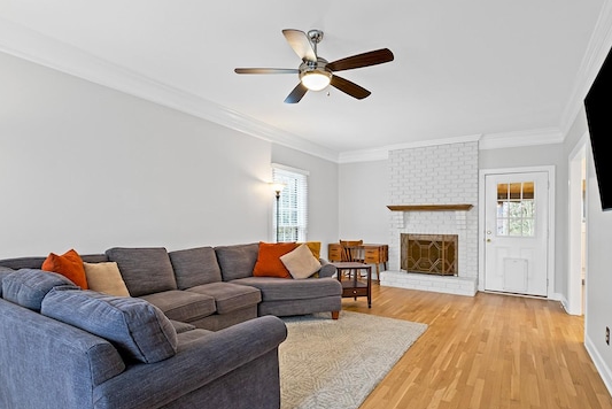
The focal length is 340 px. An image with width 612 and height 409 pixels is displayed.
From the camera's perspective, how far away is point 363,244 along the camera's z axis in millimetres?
6695

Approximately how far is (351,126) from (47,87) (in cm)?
367

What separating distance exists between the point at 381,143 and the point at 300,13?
4.13 m

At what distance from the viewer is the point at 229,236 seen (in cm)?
469

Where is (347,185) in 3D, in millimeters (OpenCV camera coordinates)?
(885, -389, 7203)

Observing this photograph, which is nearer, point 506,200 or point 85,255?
point 85,255

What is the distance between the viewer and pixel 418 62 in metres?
3.14

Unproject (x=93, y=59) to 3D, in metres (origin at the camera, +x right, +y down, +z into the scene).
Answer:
(-1.93, -1.32, 3.26)

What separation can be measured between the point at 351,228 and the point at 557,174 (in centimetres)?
364

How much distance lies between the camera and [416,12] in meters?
2.42

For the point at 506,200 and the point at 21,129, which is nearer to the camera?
the point at 21,129

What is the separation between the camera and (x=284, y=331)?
74.9 inches

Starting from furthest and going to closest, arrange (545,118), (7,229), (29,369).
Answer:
(545,118) → (7,229) → (29,369)

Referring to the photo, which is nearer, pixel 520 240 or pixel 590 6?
pixel 590 6

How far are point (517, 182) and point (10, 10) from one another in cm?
631

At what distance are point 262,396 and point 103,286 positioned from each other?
179 centimetres

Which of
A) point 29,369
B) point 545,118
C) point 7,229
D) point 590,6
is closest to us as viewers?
point 29,369

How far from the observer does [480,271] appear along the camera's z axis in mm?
5661

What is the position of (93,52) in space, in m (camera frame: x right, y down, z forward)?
(-1.88, -1.34, 3.17)

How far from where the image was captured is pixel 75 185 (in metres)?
3.17

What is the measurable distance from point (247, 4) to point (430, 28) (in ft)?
4.43

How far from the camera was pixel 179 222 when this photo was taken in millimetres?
4069

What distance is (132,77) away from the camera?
3592 millimetres
